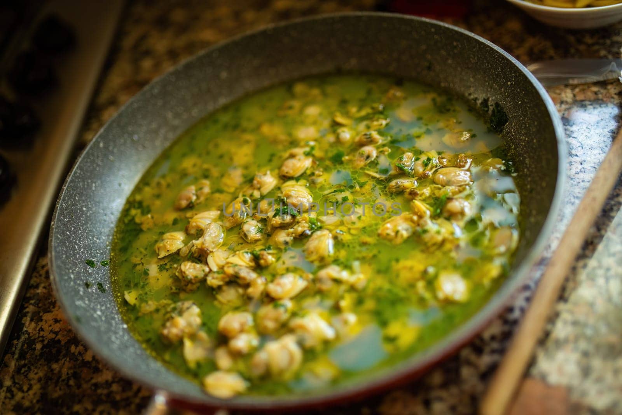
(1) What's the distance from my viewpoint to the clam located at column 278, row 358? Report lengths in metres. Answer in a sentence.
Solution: The clam located at column 278, row 358 appears at a camera distance of 0.361 m.
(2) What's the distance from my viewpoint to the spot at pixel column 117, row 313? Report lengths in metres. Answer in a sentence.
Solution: The spot at pixel column 117, row 313 appears at a camera distance of 0.410 m.
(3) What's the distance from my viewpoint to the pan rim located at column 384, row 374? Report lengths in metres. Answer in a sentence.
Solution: The pan rim located at column 384, row 374 appears at a camera distance of 0.321 m.
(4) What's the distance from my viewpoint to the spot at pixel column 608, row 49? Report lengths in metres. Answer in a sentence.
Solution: The spot at pixel column 608, row 49 appears at a camera distance of 0.461 m.
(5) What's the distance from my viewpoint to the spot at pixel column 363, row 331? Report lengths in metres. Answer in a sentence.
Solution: The spot at pixel column 363, row 331 appears at a camera distance of 0.370 m.
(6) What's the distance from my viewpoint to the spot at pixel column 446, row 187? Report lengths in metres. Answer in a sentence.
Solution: The spot at pixel column 446, row 187 appears at a camera distance of 0.413 m.
